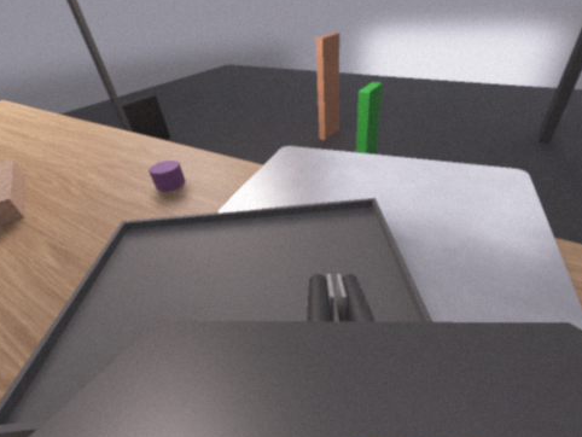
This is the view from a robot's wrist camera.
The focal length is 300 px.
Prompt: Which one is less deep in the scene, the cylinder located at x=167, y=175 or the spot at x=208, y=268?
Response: spot at x=208, y=268

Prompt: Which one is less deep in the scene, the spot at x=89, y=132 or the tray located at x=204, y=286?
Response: tray located at x=204, y=286

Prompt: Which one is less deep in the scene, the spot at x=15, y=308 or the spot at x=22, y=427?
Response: spot at x=22, y=427

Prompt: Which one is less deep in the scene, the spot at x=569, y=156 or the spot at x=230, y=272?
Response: spot at x=230, y=272

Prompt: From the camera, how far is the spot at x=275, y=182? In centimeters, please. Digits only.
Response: 41

